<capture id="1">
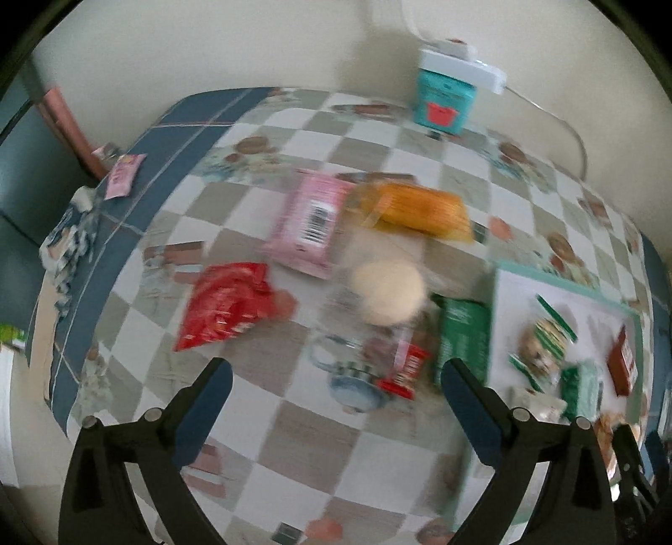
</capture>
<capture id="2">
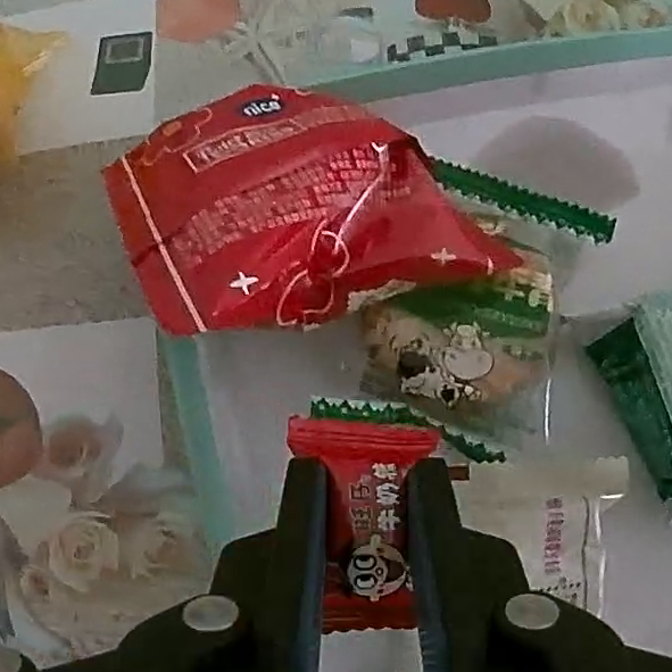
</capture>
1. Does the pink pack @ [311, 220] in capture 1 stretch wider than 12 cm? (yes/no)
No
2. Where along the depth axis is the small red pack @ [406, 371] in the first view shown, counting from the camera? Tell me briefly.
I'd say 17.4 cm.
